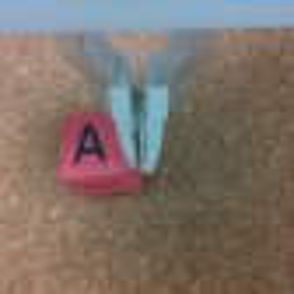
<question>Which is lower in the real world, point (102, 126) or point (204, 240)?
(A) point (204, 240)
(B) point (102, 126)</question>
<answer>(A) point (204, 240)</answer>
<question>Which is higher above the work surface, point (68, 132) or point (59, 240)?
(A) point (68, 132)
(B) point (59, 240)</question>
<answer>(A) point (68, 132)</answer>
